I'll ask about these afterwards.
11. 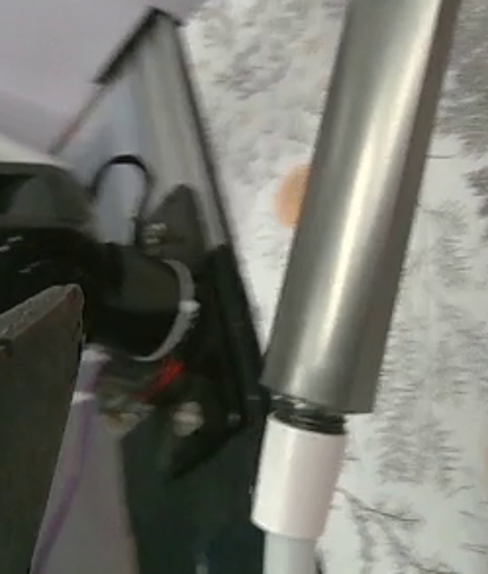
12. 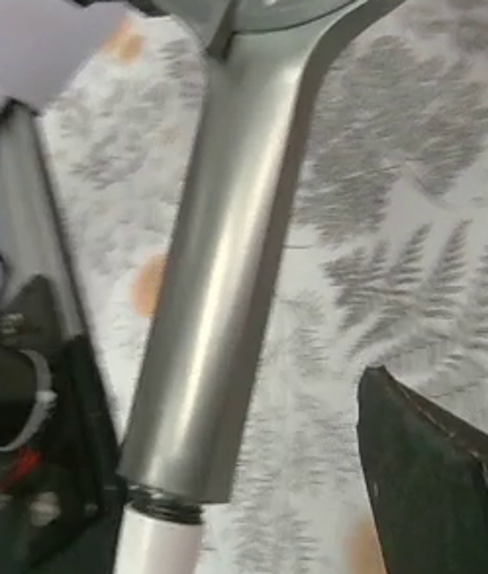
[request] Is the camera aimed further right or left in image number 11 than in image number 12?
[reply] Left.
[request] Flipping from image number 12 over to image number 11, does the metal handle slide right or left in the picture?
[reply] Right.
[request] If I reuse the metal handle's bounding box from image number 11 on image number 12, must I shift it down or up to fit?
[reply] Down.
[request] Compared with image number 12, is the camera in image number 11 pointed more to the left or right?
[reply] Left.
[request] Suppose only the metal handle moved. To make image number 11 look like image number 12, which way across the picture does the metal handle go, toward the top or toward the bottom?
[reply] Toward the bottom.
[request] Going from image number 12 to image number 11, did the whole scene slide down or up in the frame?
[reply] Up.
